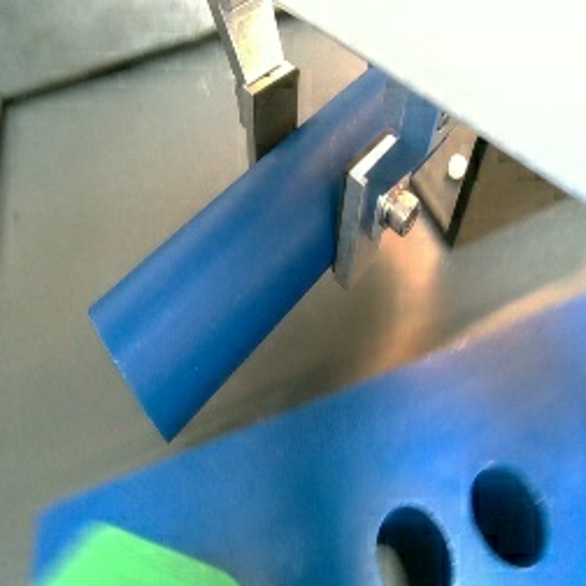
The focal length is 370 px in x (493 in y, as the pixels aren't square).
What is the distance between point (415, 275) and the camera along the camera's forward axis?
193 mm

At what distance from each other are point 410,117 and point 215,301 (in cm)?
7.6

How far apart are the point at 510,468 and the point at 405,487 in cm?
3.0

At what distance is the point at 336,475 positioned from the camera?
3.99 inches

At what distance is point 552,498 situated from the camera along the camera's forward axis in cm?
9.7

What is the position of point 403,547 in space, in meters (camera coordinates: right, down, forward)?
(0.036, 0.063, 0.120)

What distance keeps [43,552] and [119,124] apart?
23.3cm

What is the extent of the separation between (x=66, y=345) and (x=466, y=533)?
185 mm

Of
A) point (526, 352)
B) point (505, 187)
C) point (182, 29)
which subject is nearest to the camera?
point (526, 352)

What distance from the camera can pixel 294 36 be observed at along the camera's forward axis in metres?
0.31

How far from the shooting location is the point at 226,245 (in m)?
0.12

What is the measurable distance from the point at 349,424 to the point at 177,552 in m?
0.05

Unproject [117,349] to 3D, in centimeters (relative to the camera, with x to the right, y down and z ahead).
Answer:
(-5.1, 1.2, 10.3)

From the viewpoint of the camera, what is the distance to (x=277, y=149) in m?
0.14

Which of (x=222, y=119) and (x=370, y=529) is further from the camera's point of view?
(x=222, y=119)

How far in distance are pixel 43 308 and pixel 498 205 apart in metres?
0.25

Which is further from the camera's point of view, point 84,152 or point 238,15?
point 84,152

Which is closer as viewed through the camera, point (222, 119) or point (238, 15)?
point (238, 15)

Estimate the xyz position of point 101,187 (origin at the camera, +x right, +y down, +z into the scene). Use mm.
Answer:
(-126, -52, 235)

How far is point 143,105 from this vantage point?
0.900ft

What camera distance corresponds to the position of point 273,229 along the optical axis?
0.13 meters

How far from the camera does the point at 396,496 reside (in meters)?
0.10

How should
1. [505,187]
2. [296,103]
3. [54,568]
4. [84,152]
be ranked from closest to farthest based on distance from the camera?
[54,568] < [296,103] < [505,187] < [84,152]
